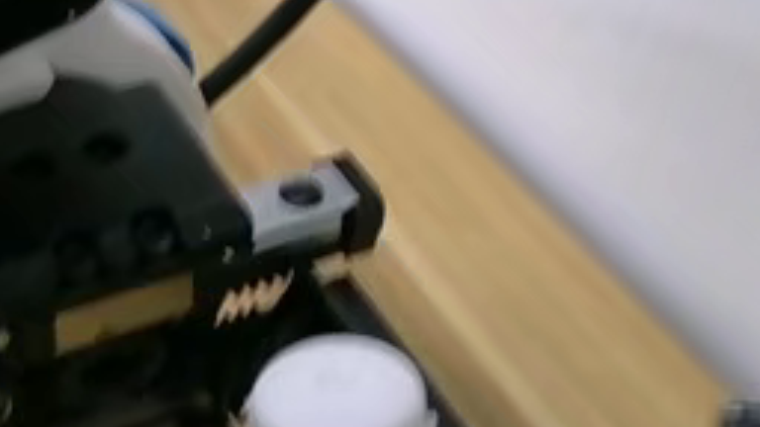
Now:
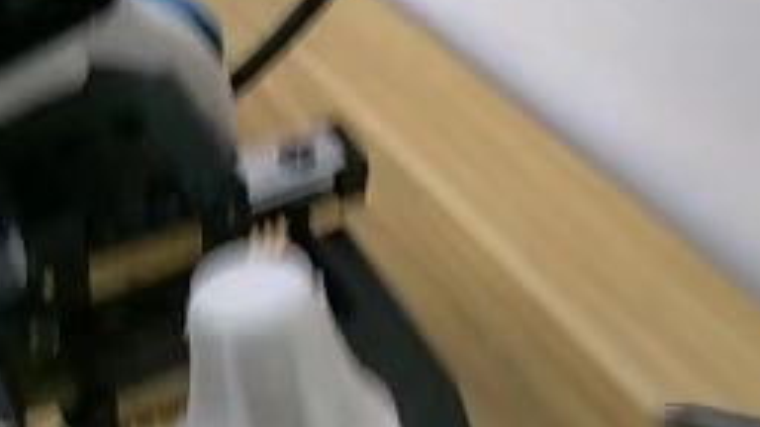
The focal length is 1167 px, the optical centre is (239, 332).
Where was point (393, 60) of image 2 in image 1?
[360, 90]
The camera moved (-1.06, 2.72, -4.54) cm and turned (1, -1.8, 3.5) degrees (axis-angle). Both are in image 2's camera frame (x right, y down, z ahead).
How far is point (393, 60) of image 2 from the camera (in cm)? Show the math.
Match in image 1: (360, 90)
Lens distortion: small
Without the rotation = (360, 90) rotated by (-1, 1.8, -3.5) degrees = (382, 102)
Disparity in y = 102 - 60 = 42 px
Pixels from centre = 102 - 332 = -230 px
Depth = (focal length * move down - pixels from centre * move ahead) / disparity = (1167 * 2.72 - (-230) * (-4.54)) / 42 = (3174.24 - 1044.2) / 42 = 2130.04 / 42 = 50.7 cm
